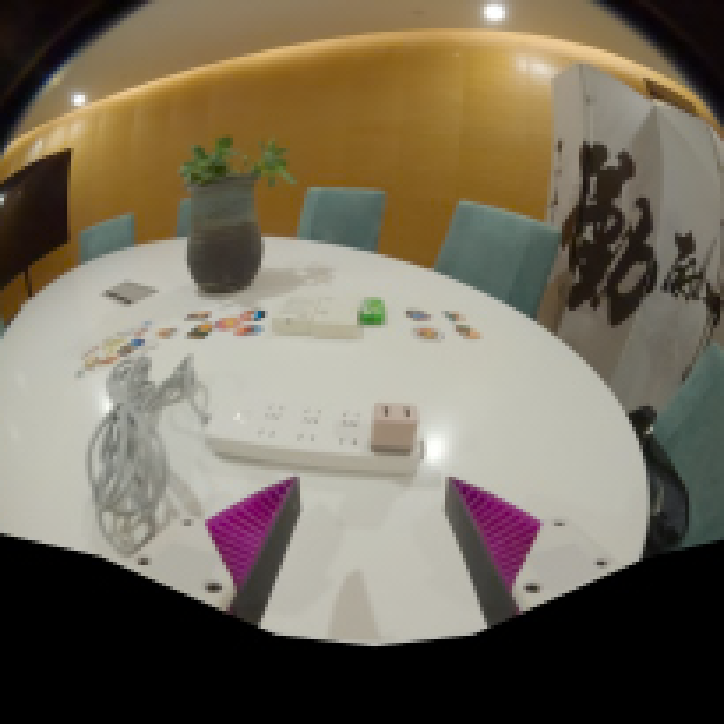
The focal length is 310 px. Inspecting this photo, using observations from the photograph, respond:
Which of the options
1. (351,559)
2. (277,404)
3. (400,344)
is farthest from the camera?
(400,344)

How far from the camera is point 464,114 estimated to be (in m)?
1.75

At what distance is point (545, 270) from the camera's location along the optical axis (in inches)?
36.43

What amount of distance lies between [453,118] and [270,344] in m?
2.50

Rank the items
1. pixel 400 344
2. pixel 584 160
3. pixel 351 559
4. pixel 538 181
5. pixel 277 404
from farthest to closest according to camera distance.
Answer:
pixel 538 181 > pixel 584 160 > pixel 400 344 > pixel 277 404 > pixel 351 559

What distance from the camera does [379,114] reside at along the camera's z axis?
6.813 feet

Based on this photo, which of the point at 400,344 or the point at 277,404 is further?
the point at 400,344

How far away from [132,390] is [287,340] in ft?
0.90

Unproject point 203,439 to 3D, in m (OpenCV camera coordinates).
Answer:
(-0.187, 0.090, 0.320)

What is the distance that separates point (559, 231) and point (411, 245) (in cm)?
180.3

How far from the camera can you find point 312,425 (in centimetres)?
31.6

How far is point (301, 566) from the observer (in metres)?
0.21

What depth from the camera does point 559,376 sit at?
0.47 meters

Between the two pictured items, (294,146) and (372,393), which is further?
(294,146)

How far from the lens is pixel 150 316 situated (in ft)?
1.94

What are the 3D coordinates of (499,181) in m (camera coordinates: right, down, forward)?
(1.033, -1.384, 1.890)

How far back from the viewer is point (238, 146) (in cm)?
234.3

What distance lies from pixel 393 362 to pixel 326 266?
1.683ft

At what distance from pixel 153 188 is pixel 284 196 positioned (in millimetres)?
1551

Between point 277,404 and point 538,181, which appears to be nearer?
point 277,404

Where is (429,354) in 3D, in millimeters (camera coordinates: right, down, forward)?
(110, -12, 499)

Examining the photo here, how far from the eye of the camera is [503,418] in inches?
14.85

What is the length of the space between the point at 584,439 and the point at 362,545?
1.084ft
